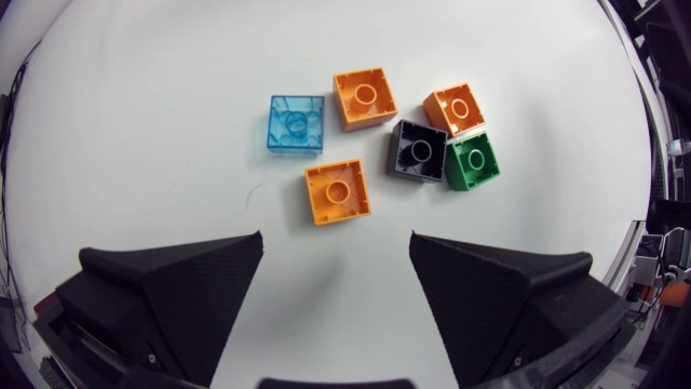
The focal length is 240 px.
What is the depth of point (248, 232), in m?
0.15
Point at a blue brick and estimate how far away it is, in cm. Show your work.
Pixel: (296, 123)
Edge pixels: (268, 122), (323, 126)
Size in the image = √((323 − 268)² + (126 − 122)²) = 55 px
True size ≈ 3.2 cm
Distance = focal length × true size ÷ size in the image = 240 × 3.2 ÷ 55 = 14.0 cm
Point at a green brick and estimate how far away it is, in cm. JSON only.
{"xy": [473, 162], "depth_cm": 14.7}
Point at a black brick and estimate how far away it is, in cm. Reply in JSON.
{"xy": [419, 150], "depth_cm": 14.5}
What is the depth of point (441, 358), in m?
0.15
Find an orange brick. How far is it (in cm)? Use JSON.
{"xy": [337, 191], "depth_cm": 13.8}
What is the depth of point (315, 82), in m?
0.16
